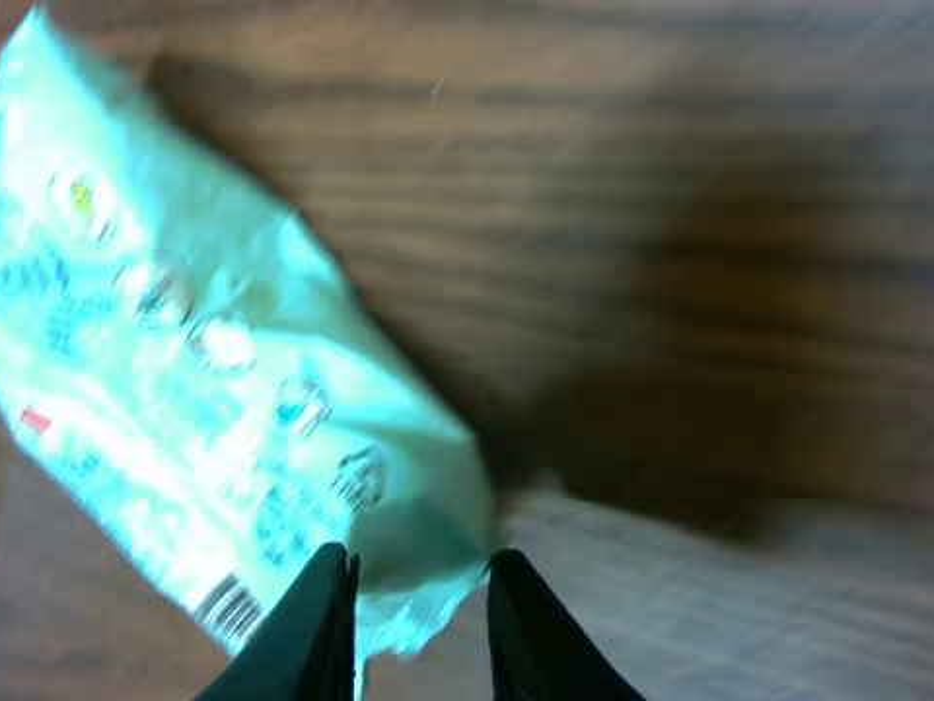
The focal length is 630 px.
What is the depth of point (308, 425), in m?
0.102
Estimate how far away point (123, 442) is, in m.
0.113
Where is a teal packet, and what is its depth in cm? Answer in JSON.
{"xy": [211, 370], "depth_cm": 10.4}
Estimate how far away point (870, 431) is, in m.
0.089
